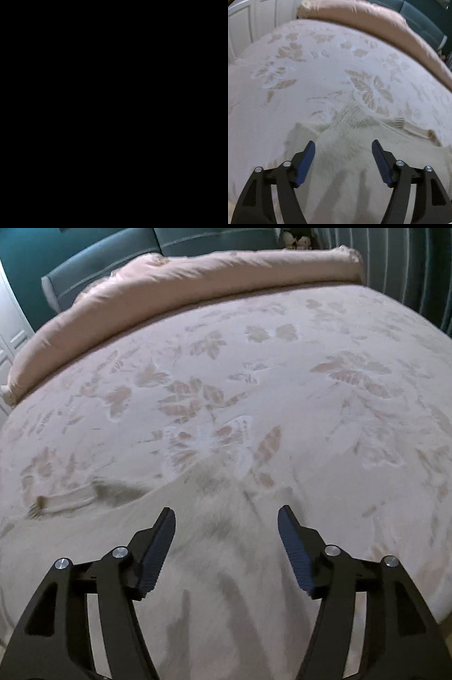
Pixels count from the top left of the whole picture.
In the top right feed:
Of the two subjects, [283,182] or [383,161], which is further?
[383,161]

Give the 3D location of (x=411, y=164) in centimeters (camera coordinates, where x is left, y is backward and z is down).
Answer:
(-14.6, -16.2, 10.7)

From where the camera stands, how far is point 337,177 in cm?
13.1

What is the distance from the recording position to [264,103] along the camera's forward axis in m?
0.162

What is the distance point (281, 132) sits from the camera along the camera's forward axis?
5.85 inches

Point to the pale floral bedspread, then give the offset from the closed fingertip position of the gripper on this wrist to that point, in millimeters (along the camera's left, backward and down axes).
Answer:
(308, 72), offset (76, -96, -129)

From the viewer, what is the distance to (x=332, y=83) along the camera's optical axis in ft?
0.744

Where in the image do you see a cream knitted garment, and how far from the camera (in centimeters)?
(352, 137), 16.6 centimeters

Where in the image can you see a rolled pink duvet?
[395, 29]

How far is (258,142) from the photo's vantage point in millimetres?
129

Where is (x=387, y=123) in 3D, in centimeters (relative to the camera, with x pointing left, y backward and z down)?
(-9.6, -19.8, 2.3)

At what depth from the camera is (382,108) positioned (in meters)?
0.230

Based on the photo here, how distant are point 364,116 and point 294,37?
378 millimetres

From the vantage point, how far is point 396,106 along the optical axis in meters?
0.247

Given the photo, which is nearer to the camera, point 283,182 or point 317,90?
point 283,182

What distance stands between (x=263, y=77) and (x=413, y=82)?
501 millimetres

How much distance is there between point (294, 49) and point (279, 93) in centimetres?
17.5

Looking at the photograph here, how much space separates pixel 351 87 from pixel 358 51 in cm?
20.2

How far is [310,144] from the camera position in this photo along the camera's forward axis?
10.8cm

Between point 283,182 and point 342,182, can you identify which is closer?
point 283,182
